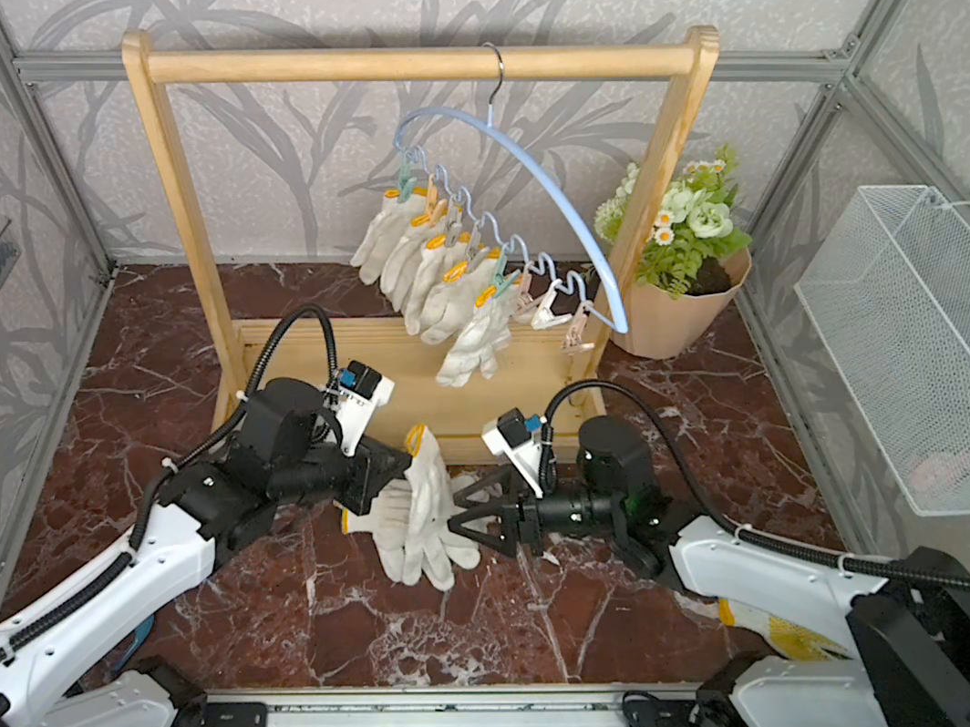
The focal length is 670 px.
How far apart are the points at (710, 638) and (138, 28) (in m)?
1.097
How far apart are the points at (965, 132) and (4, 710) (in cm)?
109.9
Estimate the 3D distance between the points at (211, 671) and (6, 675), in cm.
42.6
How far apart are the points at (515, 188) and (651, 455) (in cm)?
62.2
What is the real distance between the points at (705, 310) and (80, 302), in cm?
104.7
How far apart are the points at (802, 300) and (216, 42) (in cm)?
88.7
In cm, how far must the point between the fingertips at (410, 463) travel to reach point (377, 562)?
19.6
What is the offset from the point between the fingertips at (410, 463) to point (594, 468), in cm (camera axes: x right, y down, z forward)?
18.5, -1.2, -8.0
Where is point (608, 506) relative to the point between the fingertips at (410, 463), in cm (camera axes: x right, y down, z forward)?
19.9, 2.6, -8.1
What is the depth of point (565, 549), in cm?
89.1
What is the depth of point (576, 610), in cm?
84.7
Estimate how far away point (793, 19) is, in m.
0.933
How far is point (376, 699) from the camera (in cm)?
78.5
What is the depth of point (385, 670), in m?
0.799
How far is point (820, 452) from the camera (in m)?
1.035
